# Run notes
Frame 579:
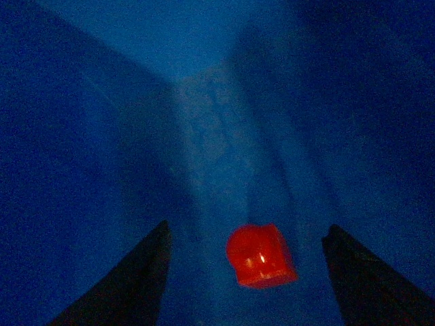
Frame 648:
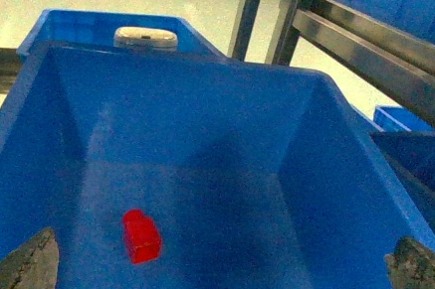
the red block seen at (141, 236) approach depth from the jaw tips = 26 centimeters
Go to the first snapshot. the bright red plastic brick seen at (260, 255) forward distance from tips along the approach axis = 3 centimeters
